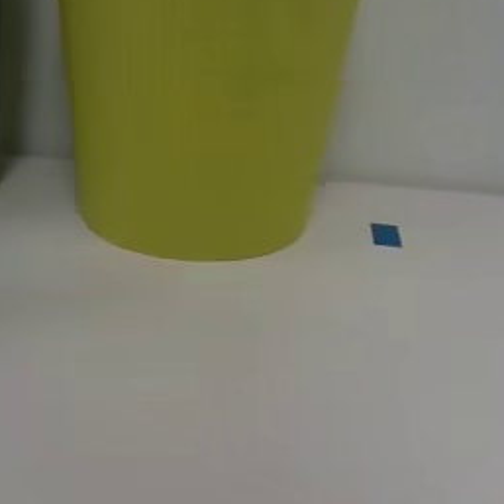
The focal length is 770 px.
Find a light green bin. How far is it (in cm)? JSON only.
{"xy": [206, 24], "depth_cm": 40.2}
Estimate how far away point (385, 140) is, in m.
0.613
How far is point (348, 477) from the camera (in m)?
0.319
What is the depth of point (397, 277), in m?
0.479
